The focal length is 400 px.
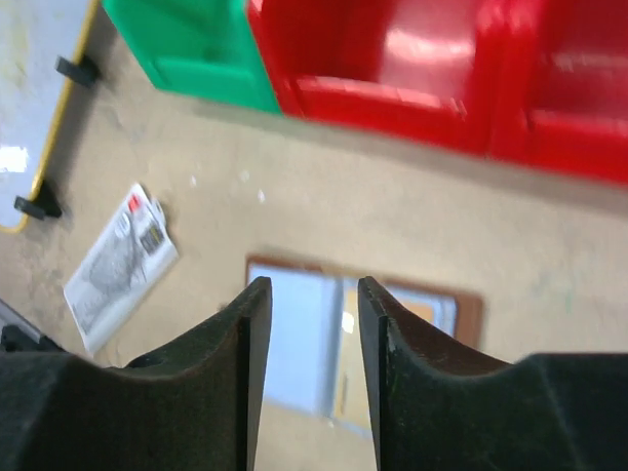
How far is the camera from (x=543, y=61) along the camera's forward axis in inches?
7.86

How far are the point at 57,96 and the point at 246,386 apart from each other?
40.2cm

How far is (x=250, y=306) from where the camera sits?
0.11 metres

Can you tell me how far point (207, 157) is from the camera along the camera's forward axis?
321 mm

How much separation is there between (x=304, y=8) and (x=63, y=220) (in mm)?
358

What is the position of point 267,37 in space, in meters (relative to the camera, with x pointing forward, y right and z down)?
(0.200, -0.023, -0.098)

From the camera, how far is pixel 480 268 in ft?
0.72

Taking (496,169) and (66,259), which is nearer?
(496,169)

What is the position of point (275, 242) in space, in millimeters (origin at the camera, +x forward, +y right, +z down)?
(290, -28, 5)

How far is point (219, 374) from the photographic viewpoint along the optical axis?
0.220ft

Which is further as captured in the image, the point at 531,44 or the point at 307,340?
the point at 307,340

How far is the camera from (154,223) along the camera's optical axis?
34.9cm

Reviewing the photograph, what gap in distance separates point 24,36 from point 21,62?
0.02 meters

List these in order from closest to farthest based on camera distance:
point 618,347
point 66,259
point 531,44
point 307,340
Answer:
1. point 531,44
2. point 618,347
3. point 307,340
4. point 66,259

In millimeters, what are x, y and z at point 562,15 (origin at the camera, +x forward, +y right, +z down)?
(195, 121, -107)

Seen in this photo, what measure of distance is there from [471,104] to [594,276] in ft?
0.35

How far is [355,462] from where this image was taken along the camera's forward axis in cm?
26.4

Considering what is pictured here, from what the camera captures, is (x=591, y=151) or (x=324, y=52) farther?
(x=324, y=52)

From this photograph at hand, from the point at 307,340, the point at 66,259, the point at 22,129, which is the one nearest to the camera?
the point at 307,340

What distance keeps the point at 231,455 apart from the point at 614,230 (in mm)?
200

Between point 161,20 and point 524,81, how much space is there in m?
0.24

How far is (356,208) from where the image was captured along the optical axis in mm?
257

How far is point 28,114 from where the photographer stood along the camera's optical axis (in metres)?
0.38
